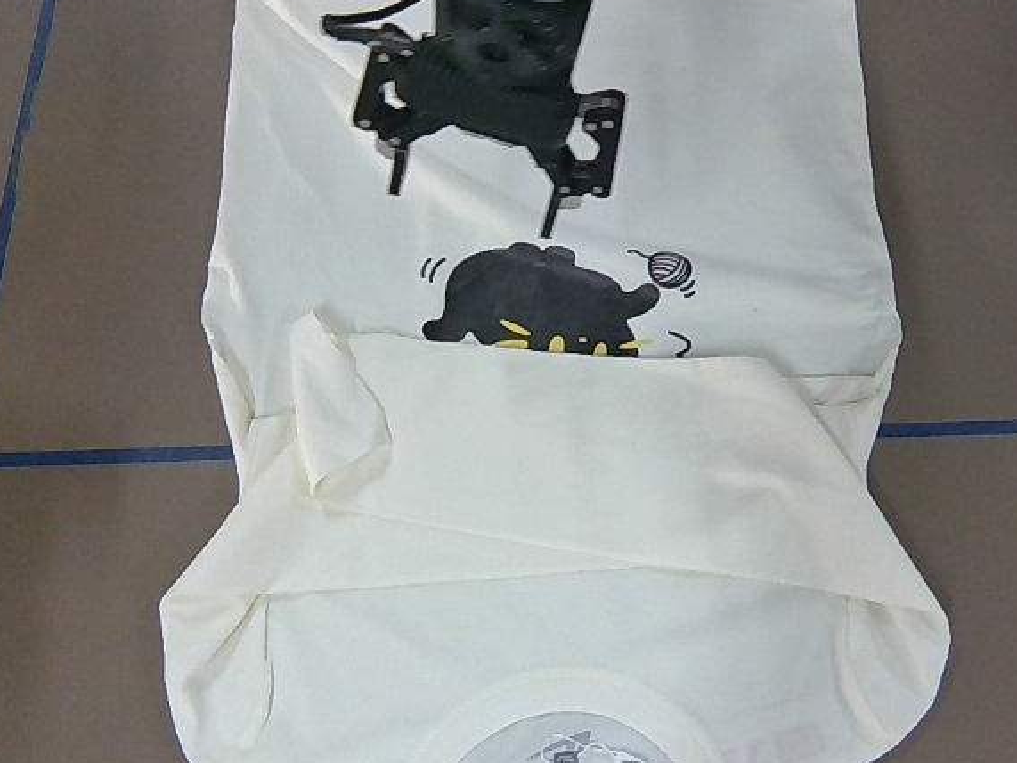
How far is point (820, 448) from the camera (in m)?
0.810
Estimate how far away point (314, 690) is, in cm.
75.6
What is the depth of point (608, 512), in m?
0.810
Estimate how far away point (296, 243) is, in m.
0.882
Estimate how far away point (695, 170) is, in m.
0.919
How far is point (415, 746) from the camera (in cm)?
74.8
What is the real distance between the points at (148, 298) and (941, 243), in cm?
57.2
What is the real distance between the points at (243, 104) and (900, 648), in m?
0.607
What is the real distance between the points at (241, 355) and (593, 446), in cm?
25.1
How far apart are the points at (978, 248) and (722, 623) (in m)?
0.338
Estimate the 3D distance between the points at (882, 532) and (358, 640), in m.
0.338
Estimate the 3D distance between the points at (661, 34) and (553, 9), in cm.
38.4
